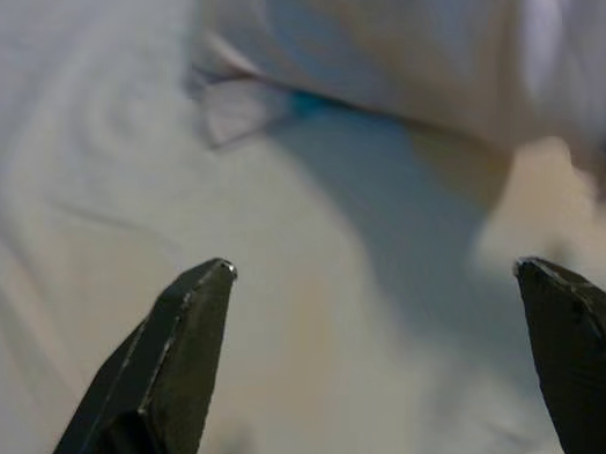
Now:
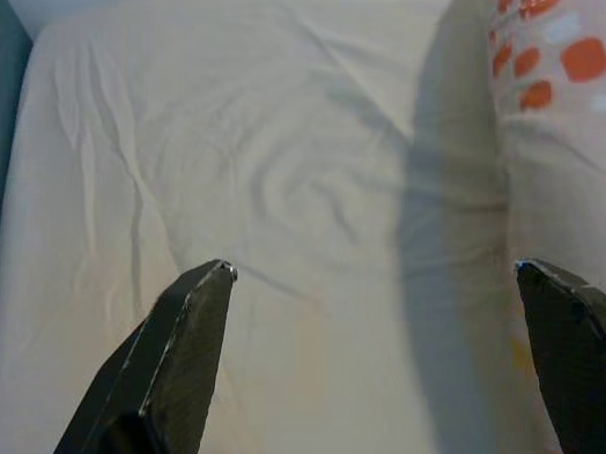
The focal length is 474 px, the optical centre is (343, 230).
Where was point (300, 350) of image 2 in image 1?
[139, 287]
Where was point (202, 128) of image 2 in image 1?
[1, 48]
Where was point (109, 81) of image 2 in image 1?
out of view
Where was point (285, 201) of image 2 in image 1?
[111, 123]
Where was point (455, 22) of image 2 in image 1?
out of view
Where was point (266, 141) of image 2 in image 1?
[84, 56]
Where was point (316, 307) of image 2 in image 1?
[155, 237]
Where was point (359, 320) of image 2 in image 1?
[205, 244]
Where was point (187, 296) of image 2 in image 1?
on the gripper
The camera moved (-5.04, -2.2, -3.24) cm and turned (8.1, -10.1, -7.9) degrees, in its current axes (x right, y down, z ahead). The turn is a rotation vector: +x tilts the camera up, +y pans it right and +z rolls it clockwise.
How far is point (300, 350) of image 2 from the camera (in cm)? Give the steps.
Same point in image 1: (139, 287)
Lens distortion: small
Corrected for the turn = (139, 287) rotated by (-8.1, 10.1, 7.9) degrees = (218, 329)
Parallax in x = 218 - 300 = -82 px
Pixels from centre = 218 - 343 = -125 px
Depth = (focal length * move right - pixels from centre * move ahead) / parallax = (474 * (-5.04) - (-125) * (-3.24)) / (-82) = (-2388.96 - 405) / (-82) = -2793.96 / (-82) = 34.1 cm
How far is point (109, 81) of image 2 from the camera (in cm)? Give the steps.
Same point in image 1: out of view, so can't triangulate
Depth ≈ 59.3 cm
